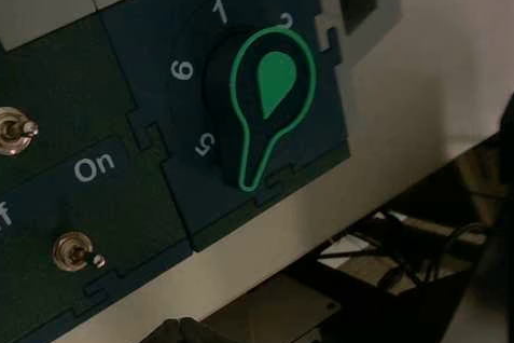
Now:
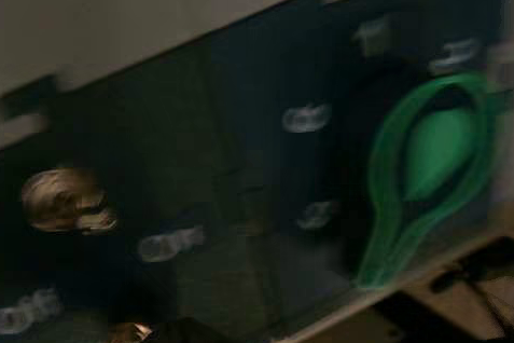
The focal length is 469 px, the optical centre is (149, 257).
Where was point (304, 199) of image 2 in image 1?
[194, 131]
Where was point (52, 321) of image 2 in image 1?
[11, 230]
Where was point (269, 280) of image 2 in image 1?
[179, 199]
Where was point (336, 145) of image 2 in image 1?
[211, 89]
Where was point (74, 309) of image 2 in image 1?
[28, 220]
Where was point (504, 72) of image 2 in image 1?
[326, 38]
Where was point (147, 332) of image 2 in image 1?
[86, 240]
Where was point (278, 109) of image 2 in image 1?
[166, 62]
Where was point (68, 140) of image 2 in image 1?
[12, 85]
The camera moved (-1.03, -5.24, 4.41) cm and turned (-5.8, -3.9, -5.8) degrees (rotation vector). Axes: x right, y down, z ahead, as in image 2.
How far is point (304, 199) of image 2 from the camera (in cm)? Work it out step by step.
In image 1: (194, 131)
Lens distortion: small
Without the rotation = (194, 131) rotated by (5.8, 3.9, 5.8) degrees = (244, 84)
Parallax in y = 84 − 199 = -115 px
Pixels from centre = 84 − 257 = -173 px
Depth = (focal length × move down − pixels from centre × move ahead) ÷ parallax = (469 × (-5.24) − (-173) × 4.41) ÷ (-115) = (-2457.56 − (-762.93)) ÷ (-115) = -1694.63 ÷ (-115) = 14.7 cm
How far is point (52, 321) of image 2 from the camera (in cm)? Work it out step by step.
In image 1: (11, 230)
Lens distortion: small
Without the rotation = (11, 230) rotated by (5.8, 3.9, 5.8) degrees = (49, 171)
Parallax in y = 171 − 321 = -150 px
Pixels from centre = 171 − 257 = -86 px
Depth = (focal length × move down − pixels from centre × move ahead) ÷ parallax = (469 × (-5.24) − (-86) × 4.41) ÷ (-150) = (-2457.56 − (-379.26)) ÷ (-150) = -2078.3 ÷ (-150) = 13.9 cm
